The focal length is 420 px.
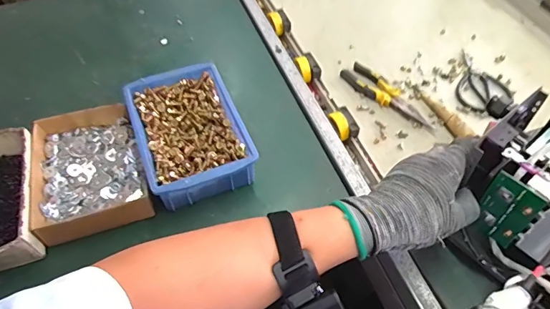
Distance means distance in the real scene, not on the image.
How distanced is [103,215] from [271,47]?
0.395m

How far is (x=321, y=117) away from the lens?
2.036ft

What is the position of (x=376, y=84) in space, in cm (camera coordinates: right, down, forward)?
(18.4, -12.8, 76.5)

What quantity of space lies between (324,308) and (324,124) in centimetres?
30.0

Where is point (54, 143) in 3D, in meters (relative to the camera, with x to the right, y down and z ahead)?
(-0.298, -0.015, 0.572)

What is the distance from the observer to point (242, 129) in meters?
0.556

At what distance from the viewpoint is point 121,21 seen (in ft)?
2.638

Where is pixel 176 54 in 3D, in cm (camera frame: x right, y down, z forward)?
(-17.4, -17.6, 74.4)

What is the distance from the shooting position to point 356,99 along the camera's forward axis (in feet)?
2.488

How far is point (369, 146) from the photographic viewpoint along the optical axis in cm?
69.2

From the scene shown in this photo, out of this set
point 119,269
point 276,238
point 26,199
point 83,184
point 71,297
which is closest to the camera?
point 71,297

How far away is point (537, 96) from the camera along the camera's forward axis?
1.421ft

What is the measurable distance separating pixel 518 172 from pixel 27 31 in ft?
2.764

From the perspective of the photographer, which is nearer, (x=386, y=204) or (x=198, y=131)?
(x=386, y=204)

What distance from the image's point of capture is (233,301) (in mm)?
345

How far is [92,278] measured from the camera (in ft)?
1.022

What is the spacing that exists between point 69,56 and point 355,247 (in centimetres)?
60.7

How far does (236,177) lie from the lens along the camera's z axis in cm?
53.5

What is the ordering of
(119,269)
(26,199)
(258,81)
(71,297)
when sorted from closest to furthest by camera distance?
(71,297), (119,269), (26,199), (258,81)

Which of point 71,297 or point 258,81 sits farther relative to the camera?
point 258,81

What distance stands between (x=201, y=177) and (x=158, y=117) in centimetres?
13.6

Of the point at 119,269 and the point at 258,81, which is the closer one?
the point at 119,269

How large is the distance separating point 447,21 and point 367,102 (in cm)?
32.3
